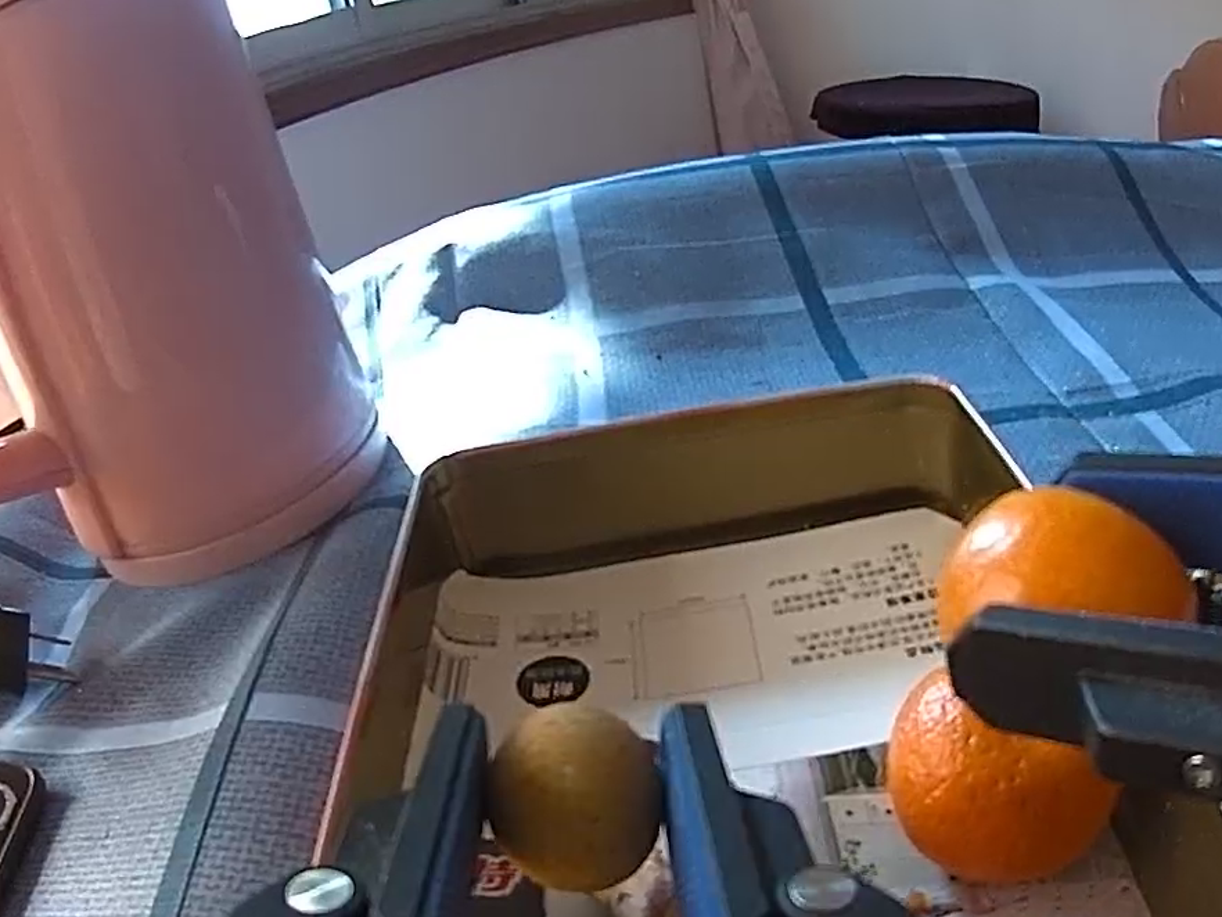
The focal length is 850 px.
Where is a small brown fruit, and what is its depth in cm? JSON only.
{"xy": [577, 802], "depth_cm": 10.5}
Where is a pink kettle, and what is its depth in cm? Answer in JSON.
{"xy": [83, 108], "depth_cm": 21.4}
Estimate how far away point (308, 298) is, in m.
0.301
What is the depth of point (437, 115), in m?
1.356
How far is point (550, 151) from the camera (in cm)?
164.9
